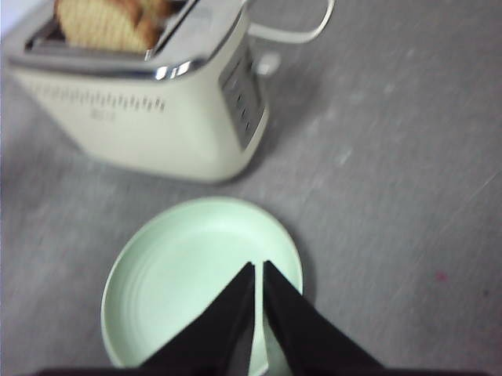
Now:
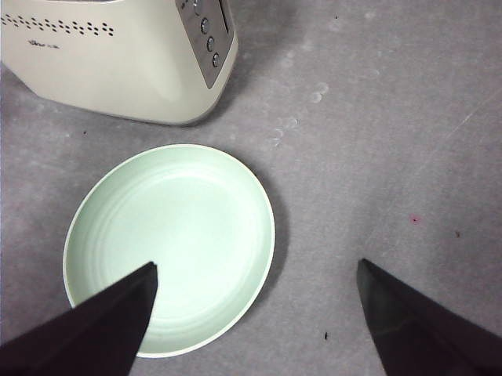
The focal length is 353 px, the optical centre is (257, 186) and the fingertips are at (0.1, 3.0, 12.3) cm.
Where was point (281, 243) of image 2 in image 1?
[308, 295]
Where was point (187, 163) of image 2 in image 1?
[219, 218]
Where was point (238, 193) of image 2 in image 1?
[267, 245]
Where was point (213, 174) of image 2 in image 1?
[244, 228]
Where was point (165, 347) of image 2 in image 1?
out of view
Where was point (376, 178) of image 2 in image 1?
[401, 236]
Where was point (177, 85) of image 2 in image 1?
[215, 149]
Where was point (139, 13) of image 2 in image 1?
[187, 93]
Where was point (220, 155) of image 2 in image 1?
[250, 210]
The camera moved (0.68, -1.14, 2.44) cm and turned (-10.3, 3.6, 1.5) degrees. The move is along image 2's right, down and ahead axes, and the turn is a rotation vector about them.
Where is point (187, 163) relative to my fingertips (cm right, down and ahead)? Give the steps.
Match in image 1: (219, 218)
Lens distortion: small
Corrected for the turn = (219, 218) rotated by (10.3, -3.6, -1.5) degrees = (196, 156)
Disparity in x = 196 - 187 = 9 px, too small to triangulate
Estimated depth ≈ 37.4 cm
Right of the camera = (x - centre x) × depth / focal length = (187 - 257) × 37.4 / 353 = -7.4 cm
Down from the camera = (y - centre y) × depth / focal length = (163 - 186) × 37.4 / 353 = -2.4 cm
Offset = (right, down, depth) - fingertips = (-7.4, -2.4, 37.4) - (0.1, 3.0, 12.3) = (-7.5, -5.4, 25.1) cm
Between the fingers? no
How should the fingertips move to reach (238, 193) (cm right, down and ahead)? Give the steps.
Match in image 1: (267, 245)
Lens distortion: small, but there's too little parallax to triangulate reliably
Estimated depth ≈ 35.5 cm
Right of the camera = (x - centre x) × depth / focal length = (238 - 257) × 35.5 / 353 = -1.9 cm
Down from the camera = (y - centre y) × depth / focal length = (193 - 186) × 35.5 / 353 = 0.7 cm
Offset = (right, down, depth) - fingertips = (-1.9, 0.7, 35.5) - (0.1, 3.0, 12.3) = (-2.0, -2.3, 23.2) cm
Between the fingers? no
